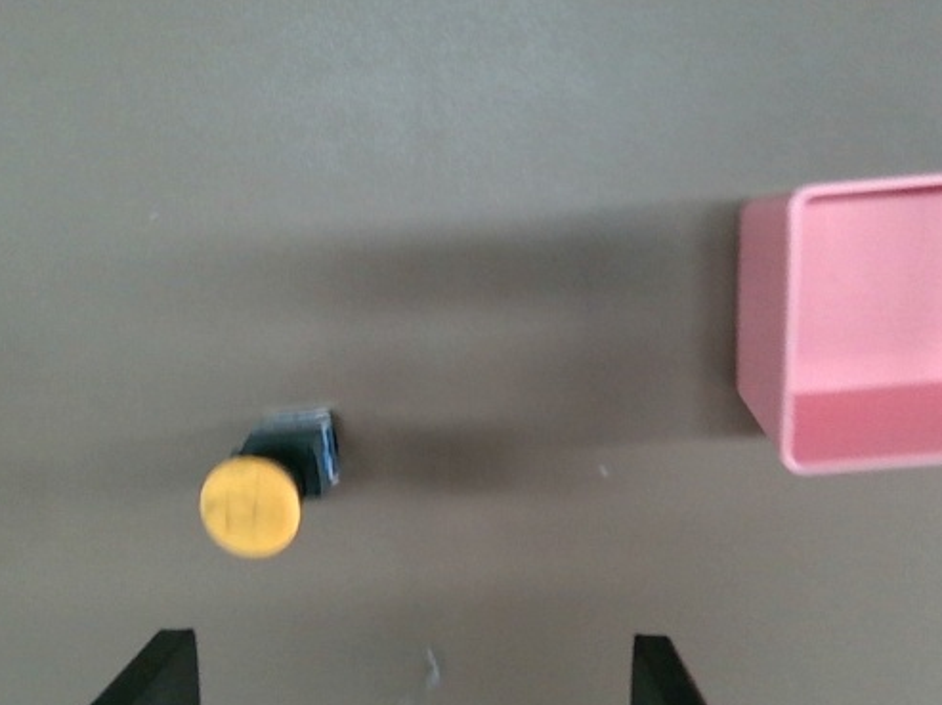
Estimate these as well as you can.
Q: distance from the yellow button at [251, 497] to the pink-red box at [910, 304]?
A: 11.9 inches.
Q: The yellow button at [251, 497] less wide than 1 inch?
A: No.
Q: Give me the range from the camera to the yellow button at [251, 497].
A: 11.0 inches.
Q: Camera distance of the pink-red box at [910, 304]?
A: 13.3 inches.
